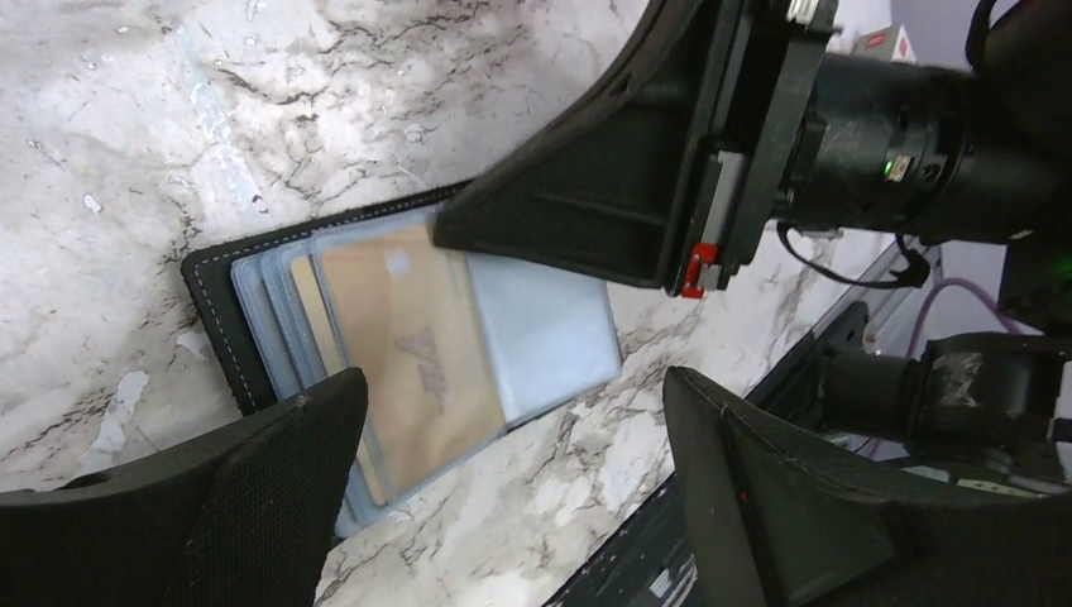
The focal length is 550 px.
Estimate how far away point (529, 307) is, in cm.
22.5
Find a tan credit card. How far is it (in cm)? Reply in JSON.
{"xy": [396, 281], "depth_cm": 18.5}
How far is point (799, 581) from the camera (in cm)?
7.4
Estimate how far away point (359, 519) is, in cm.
18.2
